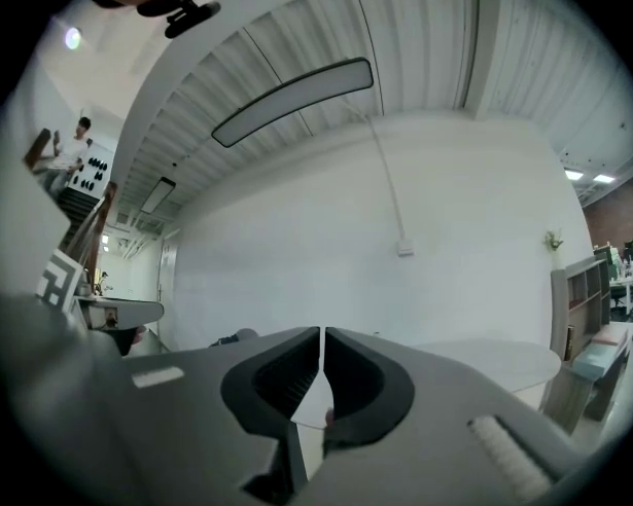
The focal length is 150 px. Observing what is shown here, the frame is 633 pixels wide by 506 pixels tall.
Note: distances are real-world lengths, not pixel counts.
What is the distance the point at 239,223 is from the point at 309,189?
76.9cm

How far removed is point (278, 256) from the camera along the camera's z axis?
115.8 cm

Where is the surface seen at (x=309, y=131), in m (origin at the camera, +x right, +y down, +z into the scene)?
(-0.080, -1.152, 1.233)

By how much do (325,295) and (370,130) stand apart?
1363mm

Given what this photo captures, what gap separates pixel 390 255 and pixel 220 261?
4.991 ft

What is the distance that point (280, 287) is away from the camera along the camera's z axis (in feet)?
3.62

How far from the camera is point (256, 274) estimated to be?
121.5 cm

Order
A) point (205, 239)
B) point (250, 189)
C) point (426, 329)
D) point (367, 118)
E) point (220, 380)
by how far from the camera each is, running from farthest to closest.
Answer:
point (205, 239) > point (250, 189) > point (367, 118) > point (426, 329) > point (220, 380)

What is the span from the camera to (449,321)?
25.46 inches

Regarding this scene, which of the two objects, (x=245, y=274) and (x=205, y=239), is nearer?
(x=245, y=274)

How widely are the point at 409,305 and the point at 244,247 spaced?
134.0 cm

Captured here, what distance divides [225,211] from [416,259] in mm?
1816

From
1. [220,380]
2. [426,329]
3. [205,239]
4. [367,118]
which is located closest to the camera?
[220,380]

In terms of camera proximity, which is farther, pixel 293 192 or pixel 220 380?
pixel 293 192

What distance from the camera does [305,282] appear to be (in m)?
1.03

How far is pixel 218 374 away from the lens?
0.04 metres

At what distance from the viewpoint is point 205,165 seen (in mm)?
1471

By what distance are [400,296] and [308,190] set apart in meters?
0.99

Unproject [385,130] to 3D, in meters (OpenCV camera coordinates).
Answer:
(0.553, -1.009, 0.989)

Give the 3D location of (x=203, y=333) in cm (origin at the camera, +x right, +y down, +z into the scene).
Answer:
(-126.8, 89.7, 140.2)

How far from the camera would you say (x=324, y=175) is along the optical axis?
1123mm

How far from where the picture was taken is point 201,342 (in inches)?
55.22

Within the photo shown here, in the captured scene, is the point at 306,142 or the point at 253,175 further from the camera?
the point at 253,175
